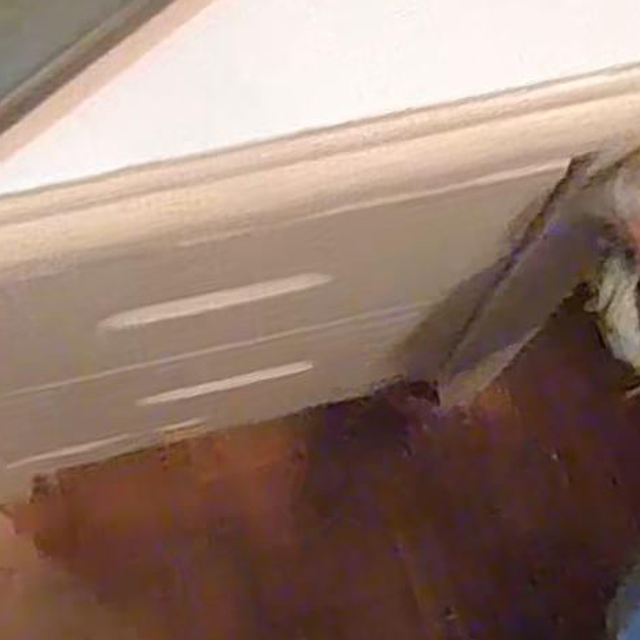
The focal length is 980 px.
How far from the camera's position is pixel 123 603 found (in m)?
0.748

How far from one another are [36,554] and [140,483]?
9.2 cm

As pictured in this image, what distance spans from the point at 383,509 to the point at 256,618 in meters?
0.124

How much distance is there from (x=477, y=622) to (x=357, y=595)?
89 mm

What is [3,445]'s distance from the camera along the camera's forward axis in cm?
73.2

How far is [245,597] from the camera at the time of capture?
757 mm

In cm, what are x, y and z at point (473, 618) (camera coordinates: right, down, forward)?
(11.2, 21.7, 75.2)

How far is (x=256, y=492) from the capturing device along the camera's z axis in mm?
769

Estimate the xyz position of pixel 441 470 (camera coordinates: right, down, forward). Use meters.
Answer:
(0.092, 0.113, 0.769)

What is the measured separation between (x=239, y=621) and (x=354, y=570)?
9.3cm

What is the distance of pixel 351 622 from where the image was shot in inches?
29.79

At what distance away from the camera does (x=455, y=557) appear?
0.762m

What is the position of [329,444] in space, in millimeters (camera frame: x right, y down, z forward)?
(7, 95, 775)

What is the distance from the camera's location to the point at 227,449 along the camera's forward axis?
77.2cm

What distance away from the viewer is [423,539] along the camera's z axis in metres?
0.766

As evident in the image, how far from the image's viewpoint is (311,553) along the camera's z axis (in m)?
0.764
